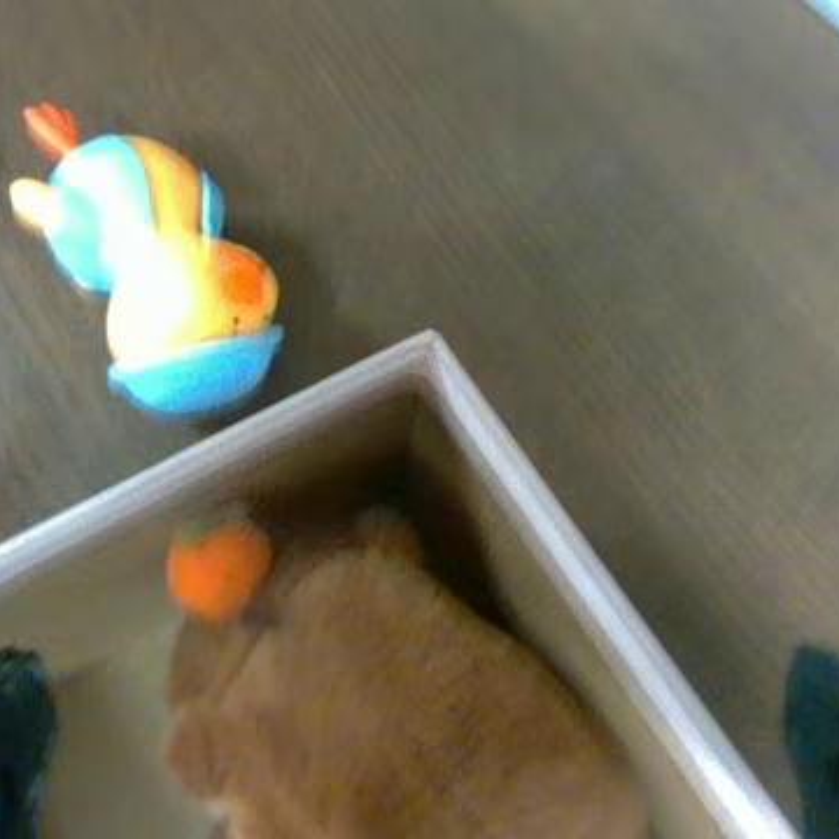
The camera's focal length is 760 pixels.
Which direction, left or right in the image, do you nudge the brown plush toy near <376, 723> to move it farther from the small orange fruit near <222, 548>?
right
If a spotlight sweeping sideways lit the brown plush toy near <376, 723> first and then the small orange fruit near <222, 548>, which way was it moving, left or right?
left
